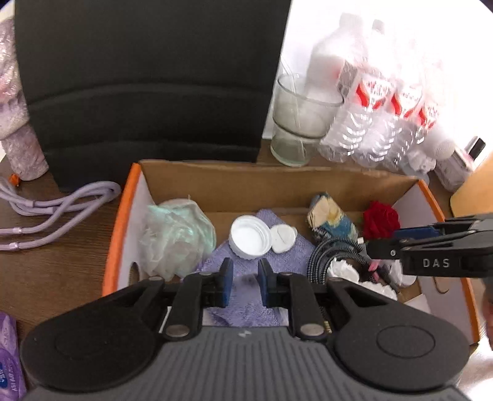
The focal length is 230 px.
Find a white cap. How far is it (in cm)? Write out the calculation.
Position in the image: (249, 235)
Edge pixels: (228, 234), (271, 240)
Apparent span = √((271 − 228)² + (240 − 234)²) = 43 px
True span ≈ 4.1 cm
Depth = focal length × true span ÷ apparent span = 230 × 4.1 ÷ 43 = 21.9 cm
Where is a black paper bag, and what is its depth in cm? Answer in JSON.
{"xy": [147, 77], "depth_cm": 15.3}
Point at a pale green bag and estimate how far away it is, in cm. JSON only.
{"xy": [176, 234], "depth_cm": 15.5}
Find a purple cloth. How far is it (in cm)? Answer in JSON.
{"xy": [243, 302], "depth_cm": 15.6}
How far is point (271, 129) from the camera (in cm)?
29.9
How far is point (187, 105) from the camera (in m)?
0.178
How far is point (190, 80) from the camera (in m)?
0.160
